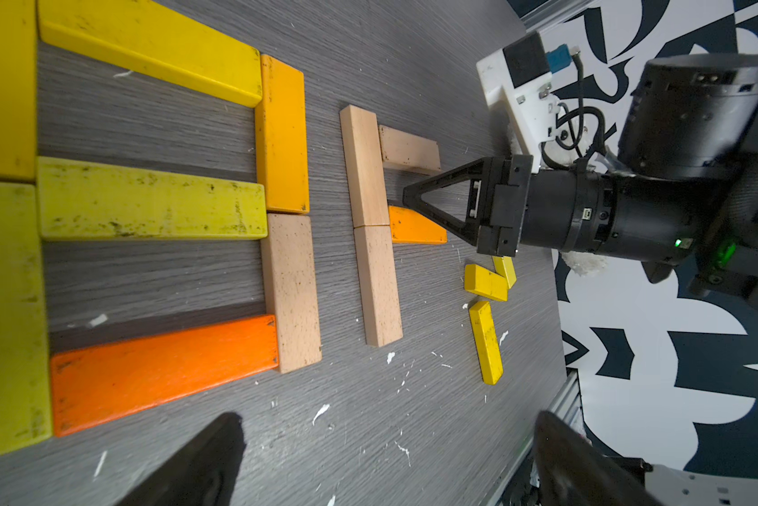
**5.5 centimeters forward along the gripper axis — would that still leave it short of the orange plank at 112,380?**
No

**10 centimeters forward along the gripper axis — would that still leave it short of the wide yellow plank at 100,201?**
No

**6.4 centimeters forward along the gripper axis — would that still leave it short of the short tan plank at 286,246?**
Yes

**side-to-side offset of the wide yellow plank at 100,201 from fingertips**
It comes to 11.7 centimeters to the left.

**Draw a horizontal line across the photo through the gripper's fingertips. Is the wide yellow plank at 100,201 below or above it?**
The wide yellow plank at 100,201 appears above the gripper's fingertips in the photo.

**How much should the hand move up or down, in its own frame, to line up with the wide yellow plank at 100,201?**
Move the gripper 5.2 centimeters up.

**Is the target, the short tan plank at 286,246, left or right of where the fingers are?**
I'm going with left.

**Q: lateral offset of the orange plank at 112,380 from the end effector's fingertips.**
From here, 11.1 centimeters to the left.

